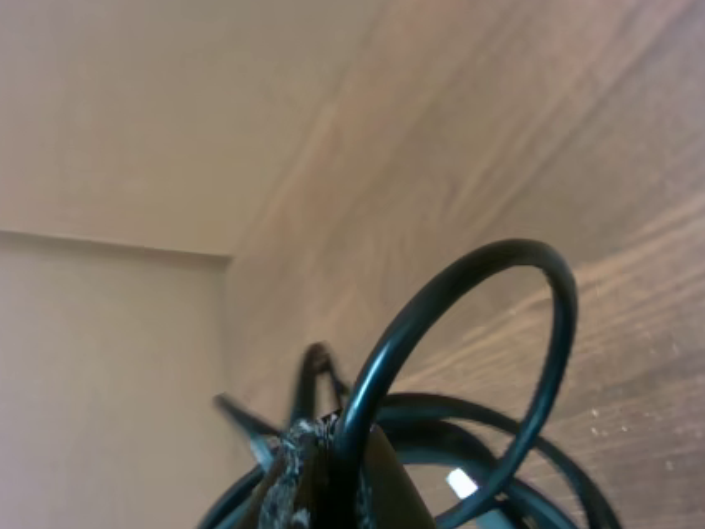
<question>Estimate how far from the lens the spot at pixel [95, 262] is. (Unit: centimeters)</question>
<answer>About 97.0 centimeters from the camera.</answer>
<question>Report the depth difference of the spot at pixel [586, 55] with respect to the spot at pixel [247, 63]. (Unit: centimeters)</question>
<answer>Around -27.6 centimeters, I think.</answer>
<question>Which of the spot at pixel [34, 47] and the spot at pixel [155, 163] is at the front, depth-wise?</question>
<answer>The spot at pixel [34, 47] is closest.</answer>
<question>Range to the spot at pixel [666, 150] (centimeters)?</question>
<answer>It's 29.3 centimeters away.</answer>
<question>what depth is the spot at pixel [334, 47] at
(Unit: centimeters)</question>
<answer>About 61.5 centimeters.</answer>
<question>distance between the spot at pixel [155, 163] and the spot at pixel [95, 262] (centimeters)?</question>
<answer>Straight line: 32.9 centimeters.</answer>
